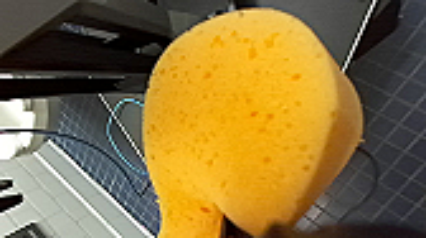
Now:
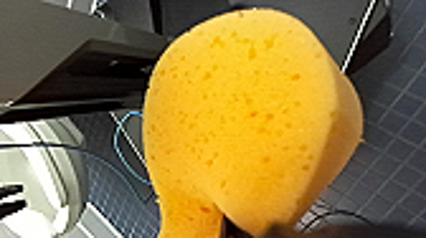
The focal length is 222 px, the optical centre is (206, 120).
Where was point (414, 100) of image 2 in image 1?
[419, 88]
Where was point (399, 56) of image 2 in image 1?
[405, 42]
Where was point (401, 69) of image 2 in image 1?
[407, 56]
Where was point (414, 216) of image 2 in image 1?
[414, 208]
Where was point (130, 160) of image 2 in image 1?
[123, 148]
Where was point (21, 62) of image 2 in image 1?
out of view
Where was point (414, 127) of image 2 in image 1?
[418, 116]
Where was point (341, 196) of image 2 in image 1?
[339, 186]
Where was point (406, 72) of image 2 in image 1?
[412, 58]
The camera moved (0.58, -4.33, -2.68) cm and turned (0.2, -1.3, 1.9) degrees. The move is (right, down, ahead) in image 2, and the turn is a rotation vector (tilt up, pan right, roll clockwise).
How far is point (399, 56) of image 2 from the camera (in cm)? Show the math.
Match in image 1: (405, 42)
Lens distortion: small
With the camera's turn undone = (405, 42) rotated by (-0.2, 1.3, -1.9) degrees = (411, 34)
Shift in y = 34 - 56 = -22 px
Pixels from centre = 34 - 120 = -86 px
Depth = (focal length * move down - pixels from centre * move ahead) / shift = (222 * (-4.33) - (-86) * (-2.68)) / (-22) = (-961.26 - 230.48) / (-22) = -1191.74 / (-22) = 54.2 cm
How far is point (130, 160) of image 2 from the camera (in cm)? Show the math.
Match in image 1: (123, 148)
Lens distortion: small
With the camera's turn undone = (123, 148) rotated by (-0.2, 1.3, -1.9) degrees = (130, 151)
Shift in y = 151 - 160 = -9 px, too small to triangulate
Depth ~ 101.6 cm
